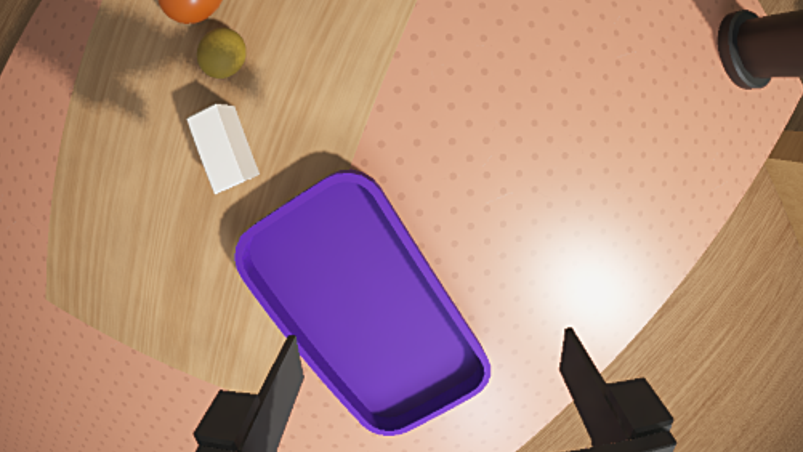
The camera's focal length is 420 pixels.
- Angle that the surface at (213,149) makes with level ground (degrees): 0
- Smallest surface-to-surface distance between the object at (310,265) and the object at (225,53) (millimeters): 108
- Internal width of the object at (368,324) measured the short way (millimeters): 119
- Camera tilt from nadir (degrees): 14
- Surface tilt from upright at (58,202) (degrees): 90
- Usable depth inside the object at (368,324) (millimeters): 21
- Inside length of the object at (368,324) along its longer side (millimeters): 218
